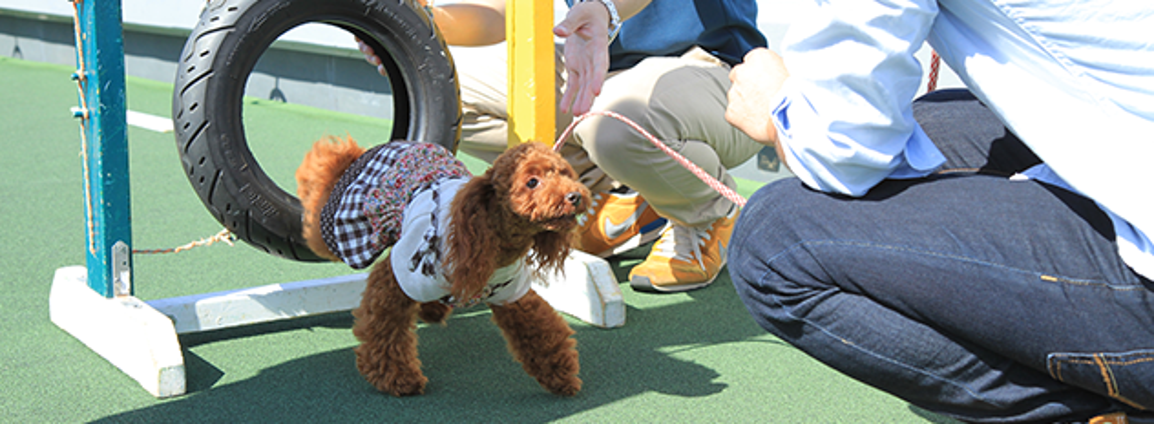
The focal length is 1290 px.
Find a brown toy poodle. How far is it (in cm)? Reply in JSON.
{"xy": [446, 247], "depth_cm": 181.7}
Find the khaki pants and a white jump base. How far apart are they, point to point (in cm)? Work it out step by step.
Khaki pants: at (618, 145), depth ≈ 232.8 cm
White jump base: at (274, 302), depth ≈ 217.4 cm
Offset in the image plane ≈ 64.4 cm
Depth offset = 232.8 - 217.4 = 15.4 cm
Total distance = √(offset in the image plane² + depth offset²) = √(64.4² + 15.4²) = 66.2 cm
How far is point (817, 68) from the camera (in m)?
1.424
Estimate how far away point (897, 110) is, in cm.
142.6
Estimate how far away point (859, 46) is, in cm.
139.6
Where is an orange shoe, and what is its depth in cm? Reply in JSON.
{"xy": [685, 256], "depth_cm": 246.4}
